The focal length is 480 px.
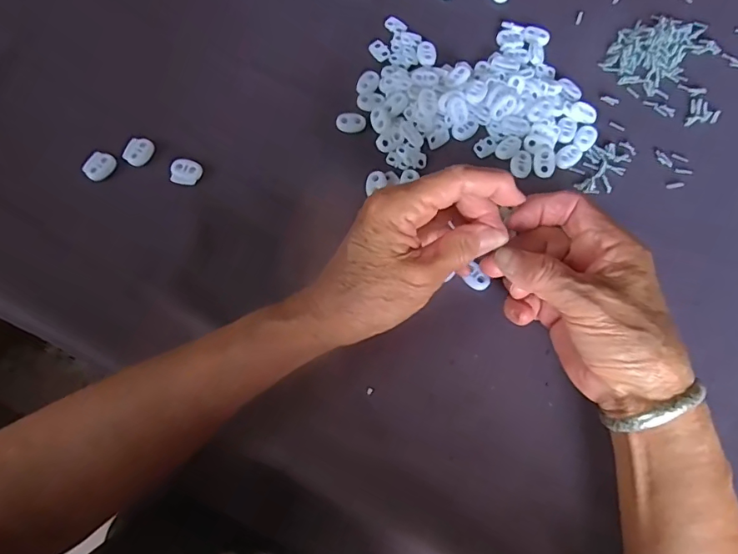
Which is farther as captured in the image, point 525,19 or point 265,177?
point 525,19

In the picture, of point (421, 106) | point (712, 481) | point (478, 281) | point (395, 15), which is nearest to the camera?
point (712, 481)

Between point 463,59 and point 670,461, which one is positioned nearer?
point 670,461

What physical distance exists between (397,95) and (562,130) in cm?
13.1

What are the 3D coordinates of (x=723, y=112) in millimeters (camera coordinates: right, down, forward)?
(287, -133, 389)

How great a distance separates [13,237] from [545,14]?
0.495 m

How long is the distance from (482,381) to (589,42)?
0.306 meters

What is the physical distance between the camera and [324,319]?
26.1 centimetres

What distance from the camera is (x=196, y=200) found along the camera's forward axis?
352 mm

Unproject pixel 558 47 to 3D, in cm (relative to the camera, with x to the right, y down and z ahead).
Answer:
(15.9, -19.3, 40.5)

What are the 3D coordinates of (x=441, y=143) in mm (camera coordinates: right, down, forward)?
(56, -102, 371)

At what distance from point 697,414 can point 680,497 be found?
0.043m

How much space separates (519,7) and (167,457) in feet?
1.443

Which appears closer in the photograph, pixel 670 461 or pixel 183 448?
pixel 670 461

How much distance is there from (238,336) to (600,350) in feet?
0.636

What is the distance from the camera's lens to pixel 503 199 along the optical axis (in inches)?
10.47

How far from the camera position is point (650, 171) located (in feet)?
1.214

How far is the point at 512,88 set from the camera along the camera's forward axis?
0.376 m

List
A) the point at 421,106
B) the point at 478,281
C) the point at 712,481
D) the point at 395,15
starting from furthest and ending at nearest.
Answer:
the point at 395,15
the point at 421,106
the point at 478,281
the point at 712,481

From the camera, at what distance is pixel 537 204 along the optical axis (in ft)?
0.952

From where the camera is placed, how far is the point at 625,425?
0.255 meters

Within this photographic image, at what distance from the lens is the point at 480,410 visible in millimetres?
307

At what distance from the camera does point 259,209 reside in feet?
1.195
